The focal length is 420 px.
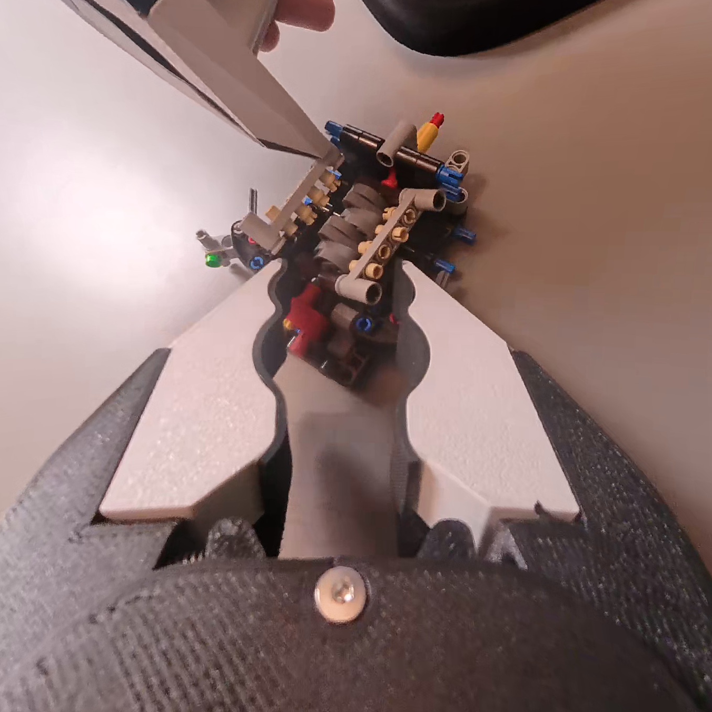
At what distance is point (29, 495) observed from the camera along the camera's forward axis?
6.6cm

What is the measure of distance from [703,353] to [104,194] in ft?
0.888

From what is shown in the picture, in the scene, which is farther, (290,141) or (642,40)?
(642,40)

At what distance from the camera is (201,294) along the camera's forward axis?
0.186 metres

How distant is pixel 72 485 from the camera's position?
0.068 m

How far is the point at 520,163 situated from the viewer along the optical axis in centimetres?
17.4

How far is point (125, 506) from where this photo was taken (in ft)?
0.215

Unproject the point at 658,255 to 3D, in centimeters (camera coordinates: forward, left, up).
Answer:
(15.6, -11.1, 3.8)

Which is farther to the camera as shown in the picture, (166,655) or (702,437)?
(702,437)

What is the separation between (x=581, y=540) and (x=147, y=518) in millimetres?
62

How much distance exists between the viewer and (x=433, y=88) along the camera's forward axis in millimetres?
190

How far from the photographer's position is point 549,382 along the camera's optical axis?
8.8cm

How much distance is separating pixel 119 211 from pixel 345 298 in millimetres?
141

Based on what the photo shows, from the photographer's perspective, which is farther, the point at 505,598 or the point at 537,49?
the point at 537,49

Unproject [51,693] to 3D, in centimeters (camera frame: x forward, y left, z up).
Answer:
(4.6, 3.1, -3.3)

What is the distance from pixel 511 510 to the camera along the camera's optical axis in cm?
6.8

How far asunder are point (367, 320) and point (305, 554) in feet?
0.272
